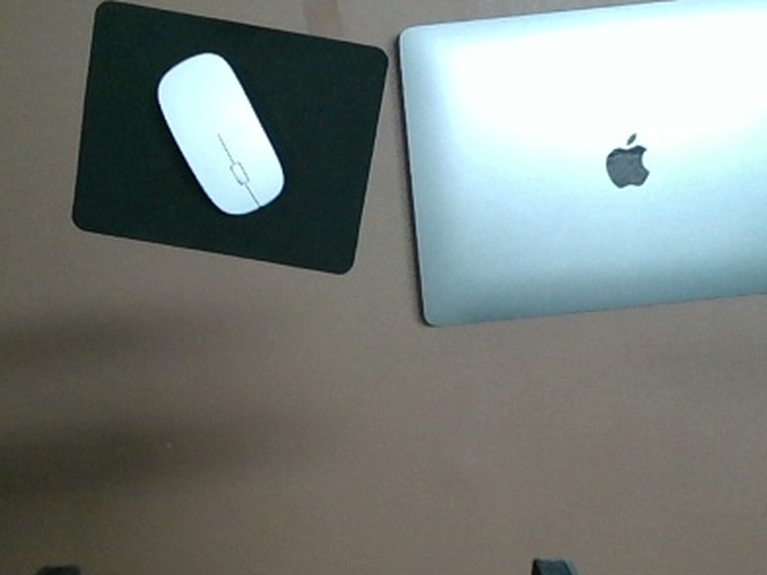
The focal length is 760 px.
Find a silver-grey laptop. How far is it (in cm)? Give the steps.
Pixel: (616, 156)
Edge pixels: (614, 8), (644, 303)
Size in pixels = √((644 − 614)² + (303 − 8)²) = 297 px
Real size ≈ 20.8 cm
Distance from the camera = focal length × real size ÷ size in pixels = 760 × 20.8 ÷ 297 = 53.2 cm
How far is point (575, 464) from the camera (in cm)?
58.0
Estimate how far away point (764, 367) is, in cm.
56.7
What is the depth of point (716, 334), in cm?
56.2
